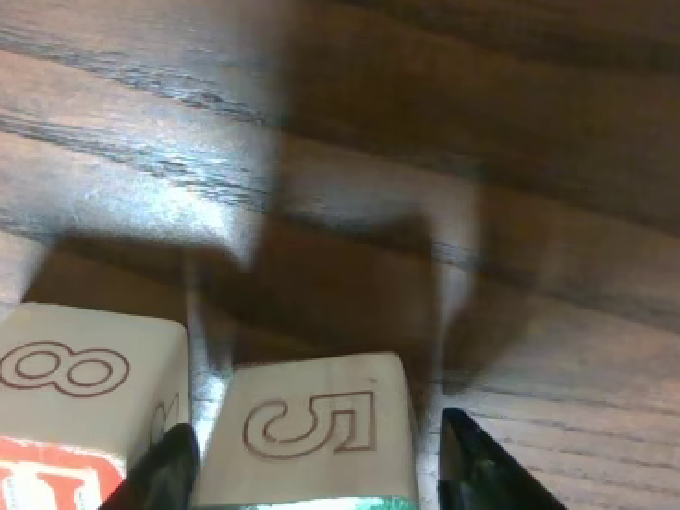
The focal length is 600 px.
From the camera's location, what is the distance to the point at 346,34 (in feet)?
0.256

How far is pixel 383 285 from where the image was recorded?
95 millimetres

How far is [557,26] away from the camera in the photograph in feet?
0.251

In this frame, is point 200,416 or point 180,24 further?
point 200,416

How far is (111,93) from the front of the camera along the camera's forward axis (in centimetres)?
8.3

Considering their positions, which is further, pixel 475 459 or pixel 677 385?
pixel 677 385

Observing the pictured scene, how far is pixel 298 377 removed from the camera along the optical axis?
96 mm

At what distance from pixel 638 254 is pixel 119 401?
0.255ft

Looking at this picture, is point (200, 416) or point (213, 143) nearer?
point (213, 143)

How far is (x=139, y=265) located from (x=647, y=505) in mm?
101

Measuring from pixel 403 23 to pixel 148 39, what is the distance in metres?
0.034

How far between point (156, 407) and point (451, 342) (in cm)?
4.8

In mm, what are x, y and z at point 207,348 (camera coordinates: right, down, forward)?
(-23, 16, 103)

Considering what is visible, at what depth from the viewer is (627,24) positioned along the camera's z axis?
7.6 cm

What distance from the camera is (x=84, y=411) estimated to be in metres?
0.080

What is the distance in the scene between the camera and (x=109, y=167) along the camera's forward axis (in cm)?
8.8

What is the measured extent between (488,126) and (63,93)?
0.060m

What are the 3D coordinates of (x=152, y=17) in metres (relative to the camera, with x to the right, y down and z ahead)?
(-0.025, -0.032, 0.078)

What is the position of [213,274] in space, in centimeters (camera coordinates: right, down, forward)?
(-2.0, 0.3, 9.6)

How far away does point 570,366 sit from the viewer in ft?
0.329

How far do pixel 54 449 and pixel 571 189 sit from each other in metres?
0.078
